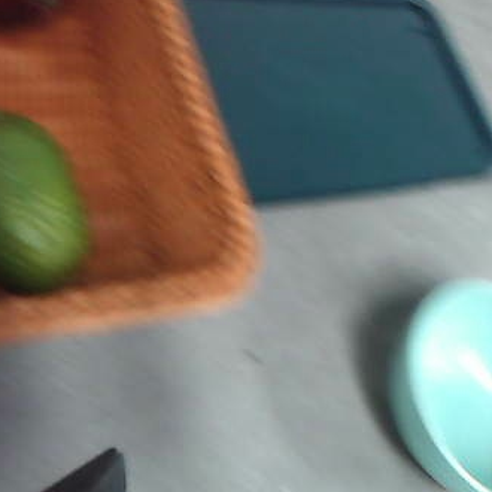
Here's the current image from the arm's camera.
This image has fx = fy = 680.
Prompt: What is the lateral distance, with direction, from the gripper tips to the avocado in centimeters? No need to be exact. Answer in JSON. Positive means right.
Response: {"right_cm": -12}

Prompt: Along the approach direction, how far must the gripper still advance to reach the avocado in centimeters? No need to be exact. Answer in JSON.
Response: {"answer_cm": 16}

